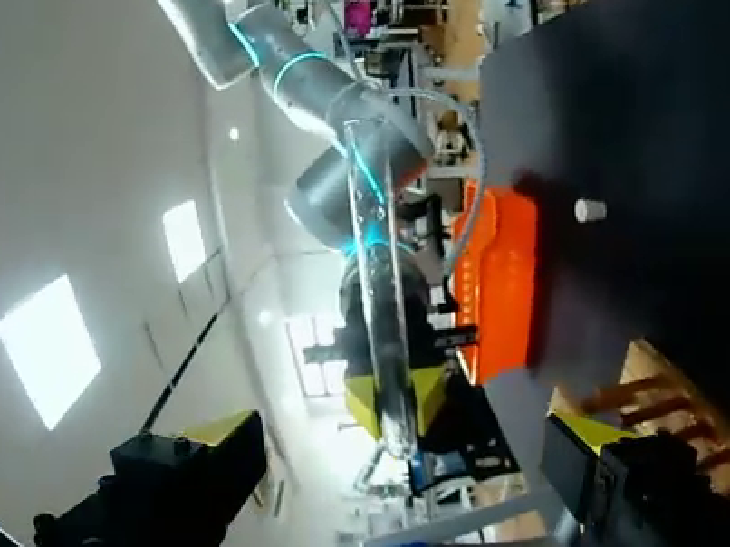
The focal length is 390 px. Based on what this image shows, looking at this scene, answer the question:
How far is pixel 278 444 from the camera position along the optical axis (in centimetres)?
462.7

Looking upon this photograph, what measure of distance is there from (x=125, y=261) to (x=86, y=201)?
53.8 cm

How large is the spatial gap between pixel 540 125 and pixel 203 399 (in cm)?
341.0

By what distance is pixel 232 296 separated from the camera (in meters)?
4.092

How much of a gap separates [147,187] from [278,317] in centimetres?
337.4

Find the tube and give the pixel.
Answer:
(388, 312)

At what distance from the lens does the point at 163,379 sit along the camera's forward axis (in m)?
2.534

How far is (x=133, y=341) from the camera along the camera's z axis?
2232 millimetres

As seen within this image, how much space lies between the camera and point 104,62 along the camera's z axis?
5.989 ft

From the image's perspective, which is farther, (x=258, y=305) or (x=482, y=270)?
(x=258, y=305)

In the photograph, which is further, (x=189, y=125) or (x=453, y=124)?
(x=453, y=124)

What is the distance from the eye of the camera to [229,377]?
148.15 inches

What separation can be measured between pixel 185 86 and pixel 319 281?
3.416 metres

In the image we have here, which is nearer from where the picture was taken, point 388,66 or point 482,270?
point 482,270

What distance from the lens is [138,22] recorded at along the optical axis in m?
2.113

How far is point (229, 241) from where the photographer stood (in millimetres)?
4021

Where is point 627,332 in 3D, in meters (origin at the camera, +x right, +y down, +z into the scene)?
(0.237, 0.054, 0.288)

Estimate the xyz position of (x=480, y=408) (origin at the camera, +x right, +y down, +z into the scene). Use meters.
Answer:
(0.459, 0.547, 1.435)
